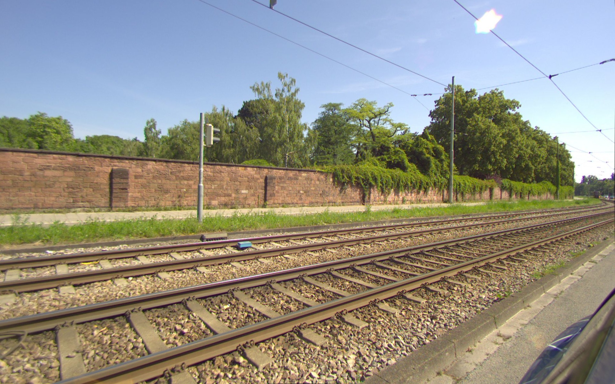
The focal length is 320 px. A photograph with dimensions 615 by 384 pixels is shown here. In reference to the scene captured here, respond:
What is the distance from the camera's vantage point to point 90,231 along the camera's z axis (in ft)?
23.5

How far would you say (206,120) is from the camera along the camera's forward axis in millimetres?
44317

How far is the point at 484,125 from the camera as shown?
4099cm

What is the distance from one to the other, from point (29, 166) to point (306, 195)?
12080 mm

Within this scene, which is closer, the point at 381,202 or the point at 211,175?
the point at 211,175

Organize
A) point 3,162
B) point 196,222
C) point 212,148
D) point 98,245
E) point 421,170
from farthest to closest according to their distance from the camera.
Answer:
point 212,148, point 421,170, point 3,162, point 196,222, point 98,245

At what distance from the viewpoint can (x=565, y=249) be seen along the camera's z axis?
836cm

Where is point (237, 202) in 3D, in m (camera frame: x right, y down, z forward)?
(-3.22, 0.67, 15.43)

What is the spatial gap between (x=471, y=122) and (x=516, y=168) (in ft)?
86.3

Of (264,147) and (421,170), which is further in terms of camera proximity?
(264,147)

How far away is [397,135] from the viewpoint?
45.6 metres

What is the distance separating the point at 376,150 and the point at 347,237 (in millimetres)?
37633

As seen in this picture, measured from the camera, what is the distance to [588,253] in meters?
7.55

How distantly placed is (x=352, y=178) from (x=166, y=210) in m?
11.5

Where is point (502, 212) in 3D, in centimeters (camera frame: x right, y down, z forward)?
(1344, 155, 2150)

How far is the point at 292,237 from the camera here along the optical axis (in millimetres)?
9128

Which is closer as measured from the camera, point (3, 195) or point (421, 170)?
point (3, 195)

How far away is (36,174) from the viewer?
1068 cm

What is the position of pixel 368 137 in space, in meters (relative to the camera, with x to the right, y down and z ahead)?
(9.30, -6.99, 45.21)

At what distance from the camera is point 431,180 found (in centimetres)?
2731

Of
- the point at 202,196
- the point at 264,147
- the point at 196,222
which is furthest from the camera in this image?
the point at 264,147

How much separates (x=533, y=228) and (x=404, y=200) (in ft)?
37.9

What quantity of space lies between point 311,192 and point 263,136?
1797 cm
